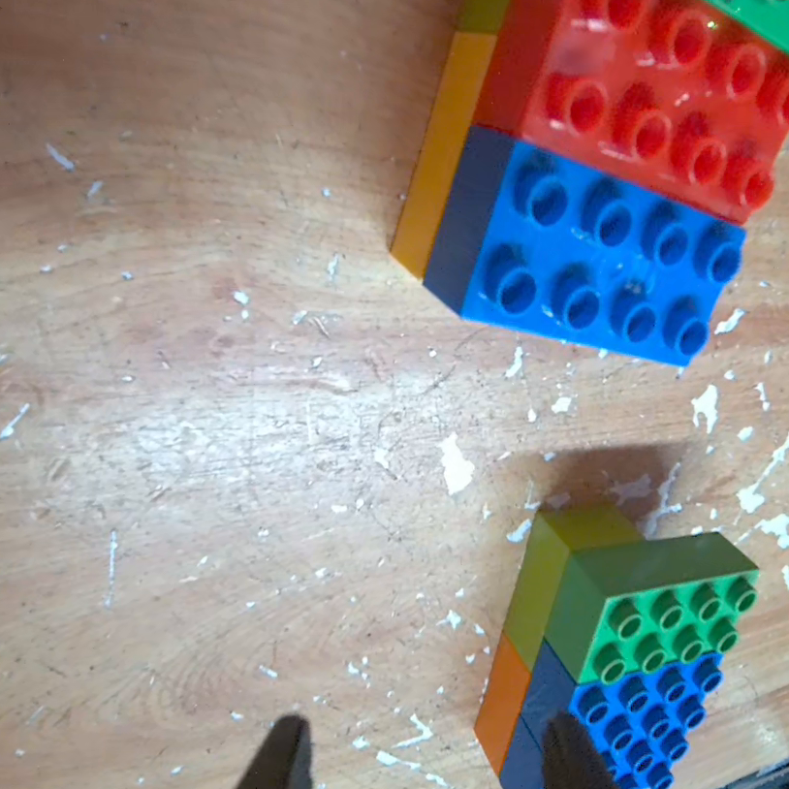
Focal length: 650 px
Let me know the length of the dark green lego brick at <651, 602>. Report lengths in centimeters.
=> 6.7 cm
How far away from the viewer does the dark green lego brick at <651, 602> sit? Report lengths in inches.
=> 7.6 in
